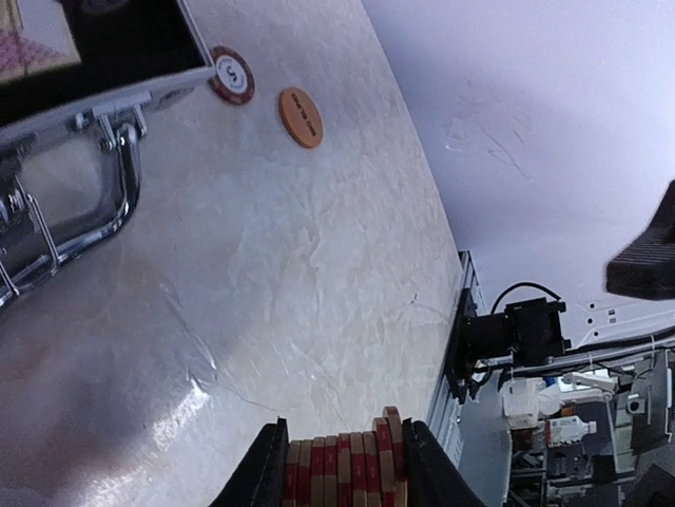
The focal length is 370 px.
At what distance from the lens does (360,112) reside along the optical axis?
0.360 meters

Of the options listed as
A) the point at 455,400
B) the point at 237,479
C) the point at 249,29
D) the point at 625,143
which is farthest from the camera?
the point at 625,143

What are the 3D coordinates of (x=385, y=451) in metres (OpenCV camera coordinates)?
(0.011, 0.047, 0.080)

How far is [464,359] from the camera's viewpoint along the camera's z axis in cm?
45.7

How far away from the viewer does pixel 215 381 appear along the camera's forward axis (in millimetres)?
151

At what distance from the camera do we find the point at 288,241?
0.217 meters

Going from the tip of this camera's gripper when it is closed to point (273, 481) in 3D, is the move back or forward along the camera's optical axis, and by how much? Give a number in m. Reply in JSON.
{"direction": "back", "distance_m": 0.023}

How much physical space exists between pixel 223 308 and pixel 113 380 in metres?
0.064

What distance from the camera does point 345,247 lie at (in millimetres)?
274

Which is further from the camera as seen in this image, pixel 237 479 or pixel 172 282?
pixel 172 282

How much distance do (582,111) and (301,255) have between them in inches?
21.21

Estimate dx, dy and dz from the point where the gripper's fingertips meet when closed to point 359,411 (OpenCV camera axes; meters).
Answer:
(0.013, 0.058, 0.148)

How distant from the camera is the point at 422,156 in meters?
0.528

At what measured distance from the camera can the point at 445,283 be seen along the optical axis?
492mm

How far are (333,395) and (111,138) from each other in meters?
0.188

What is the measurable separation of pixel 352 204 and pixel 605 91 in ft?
1.616

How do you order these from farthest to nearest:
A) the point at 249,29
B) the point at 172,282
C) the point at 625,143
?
the point at 625,143 > the point at 249,29 > the point at 172,282

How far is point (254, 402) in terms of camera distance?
0.166 m

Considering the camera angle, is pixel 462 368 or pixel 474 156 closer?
pixel 462 368

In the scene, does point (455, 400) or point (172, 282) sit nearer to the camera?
point (172, 282)

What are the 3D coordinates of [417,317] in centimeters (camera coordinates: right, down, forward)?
(8.0, 6.5, 37.3)

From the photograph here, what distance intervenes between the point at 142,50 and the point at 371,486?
15.5cm

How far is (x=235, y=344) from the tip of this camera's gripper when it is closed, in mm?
87

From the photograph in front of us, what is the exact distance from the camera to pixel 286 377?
19.0 cm

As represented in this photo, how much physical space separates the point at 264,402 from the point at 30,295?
119mm

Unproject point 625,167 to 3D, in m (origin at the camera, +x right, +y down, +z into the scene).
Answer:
(0.486, -0.146, 0.489)

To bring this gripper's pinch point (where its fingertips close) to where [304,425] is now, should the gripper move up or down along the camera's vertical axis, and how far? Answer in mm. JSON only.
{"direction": "down", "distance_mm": 44}
